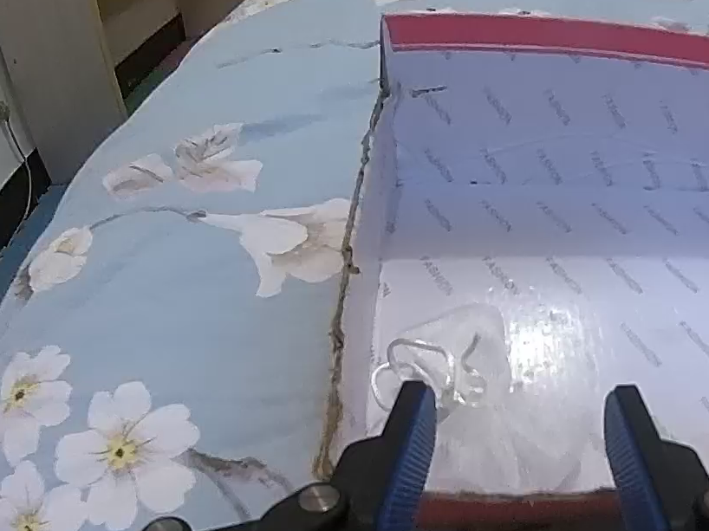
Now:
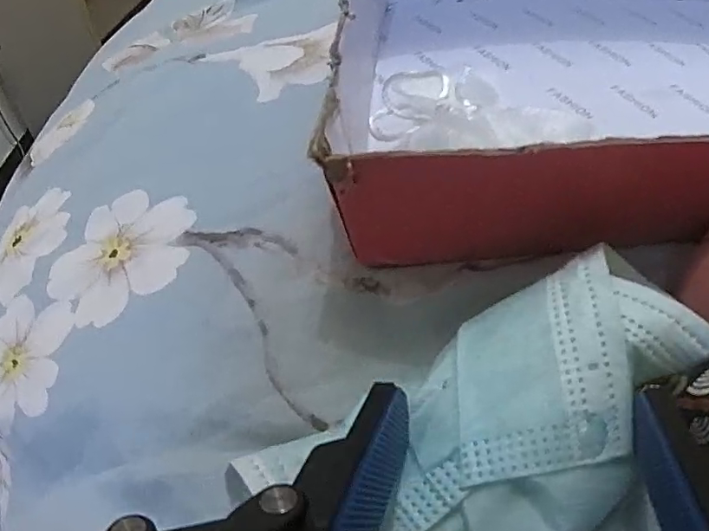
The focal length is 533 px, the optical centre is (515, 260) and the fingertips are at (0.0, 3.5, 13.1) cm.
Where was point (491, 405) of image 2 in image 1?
out of view
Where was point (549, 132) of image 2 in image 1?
[550, 429]
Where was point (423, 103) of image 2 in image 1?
[426, 366]
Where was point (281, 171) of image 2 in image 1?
[282, 393]
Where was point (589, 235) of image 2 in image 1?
[577, 522]
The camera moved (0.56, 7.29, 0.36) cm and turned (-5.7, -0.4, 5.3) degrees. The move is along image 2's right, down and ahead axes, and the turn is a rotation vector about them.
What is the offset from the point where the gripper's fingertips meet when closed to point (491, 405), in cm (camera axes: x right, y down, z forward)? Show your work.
In image 1: out of view, so can't triangulate
Depth by eye ≈ 10.9 cm
Right of the camera = (x − centre x) × depth ÷ focal length = (491 − 515) × 10.9 ÷ 533 = -0.5 cm
Down from the camera = (y − centre y) × depth ÷ focal length = (405 − 260) × 10.9 ÷ 533 = 3.0 cm
From the fingertips = (right, down, depth) − fingertips = (-0.5, 3.0, 10.9) − (0.0, 3.5, 13.1) = (-0.5, -0.5, -2.2) cm
Between the fingers? yes
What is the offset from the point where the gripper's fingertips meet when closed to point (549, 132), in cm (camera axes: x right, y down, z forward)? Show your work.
In image 1: (550, 429)
Lens distortion: small
Corrected for the turn = (550, 429) rotated by (5.7, 0.4, -5.3) degrees = (565, 368)
Parallax in y = 368 − 132 = 236 px
Pixels from centre = 368 − 260 = 108 px
Depth = (focal length × move down − pixels from centre × move ahead) ÷ parallax = (533 × 7.29 − 108 × 0.36) ÷ 236 = (3885.57 − 38.88) ÷ 236 = 3846.69 ÷ 236 = 16.3 cm
Right of the camera = (x − centre x) × depth ÷ focal length = (549 − 515) × 16.3 ÷ 533 = 1.0 cm
Down from the camera = (y − centre y) × depth ÷ focal length = (132 − 260) × 16.3 ÷ 533 = -3.9 cm
From the fingertips = (right, down, depth) − fingertips = (1.0, -3.9, 16.3) − (0.0, 3.5, 13.1) = (1.0, -7.4, 3.2) cm
Between the fingers? no
